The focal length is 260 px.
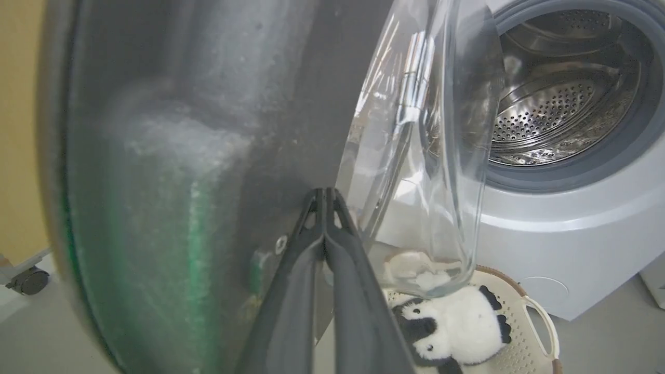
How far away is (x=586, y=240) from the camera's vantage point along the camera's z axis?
18.16 inches

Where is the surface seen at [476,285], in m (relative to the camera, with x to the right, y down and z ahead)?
(0.317, 0.228, 0.540)

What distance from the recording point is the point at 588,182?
42.8 cm

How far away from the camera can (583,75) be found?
60.3 centimetres

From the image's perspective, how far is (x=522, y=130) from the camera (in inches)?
28.01

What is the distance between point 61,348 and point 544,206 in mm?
1006

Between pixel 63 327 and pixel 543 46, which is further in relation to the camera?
pixel 543 46

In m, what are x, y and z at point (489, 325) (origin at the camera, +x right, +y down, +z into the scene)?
(0.304, 0.277, 0.470)

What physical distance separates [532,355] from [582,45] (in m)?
0.698

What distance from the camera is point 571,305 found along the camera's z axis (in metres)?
0.551

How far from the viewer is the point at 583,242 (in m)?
0.465

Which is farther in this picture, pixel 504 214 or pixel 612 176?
pixel 504 214

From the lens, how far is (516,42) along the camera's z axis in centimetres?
63.0

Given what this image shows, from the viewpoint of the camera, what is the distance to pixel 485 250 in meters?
0.562

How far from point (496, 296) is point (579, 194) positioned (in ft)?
0.838

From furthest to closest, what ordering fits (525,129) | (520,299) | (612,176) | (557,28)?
(525,129), (557,28), (520,299), (612,176)

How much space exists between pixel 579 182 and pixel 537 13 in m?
0.300

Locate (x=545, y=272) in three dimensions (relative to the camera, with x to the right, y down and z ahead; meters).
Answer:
(0.471, 0.202, 0.533)

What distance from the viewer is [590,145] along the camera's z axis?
1.429ft

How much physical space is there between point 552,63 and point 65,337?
129.8 centimetres

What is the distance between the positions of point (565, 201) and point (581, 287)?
0.732ft

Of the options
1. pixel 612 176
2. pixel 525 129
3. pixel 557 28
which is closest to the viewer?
pixel 612 176

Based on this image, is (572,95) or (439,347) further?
(572,95)
